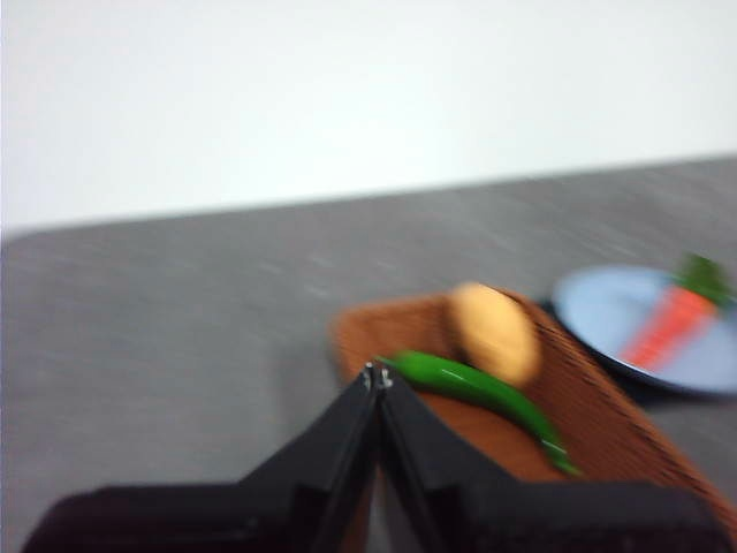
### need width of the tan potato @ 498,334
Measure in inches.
2.5

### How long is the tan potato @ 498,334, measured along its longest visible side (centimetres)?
10.2

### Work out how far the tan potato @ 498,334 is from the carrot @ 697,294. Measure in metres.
0.249

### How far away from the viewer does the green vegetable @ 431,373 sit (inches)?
17.3

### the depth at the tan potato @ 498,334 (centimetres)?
44.5

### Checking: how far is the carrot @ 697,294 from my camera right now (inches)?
21.4

